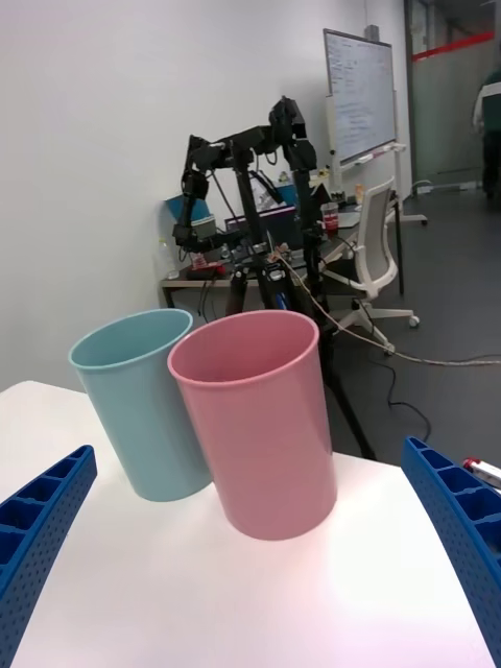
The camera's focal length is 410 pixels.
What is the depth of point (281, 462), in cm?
41.6
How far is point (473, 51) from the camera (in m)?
5.119
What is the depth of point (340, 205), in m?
2.756
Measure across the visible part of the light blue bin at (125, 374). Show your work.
True size ≈ 25.9 cm
Edges: (128, 317), (149, 499)
Size in pixels = sqrt((149 - 128)^2 + (499 - 317)^2) = 183 px
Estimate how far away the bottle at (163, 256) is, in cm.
208.3
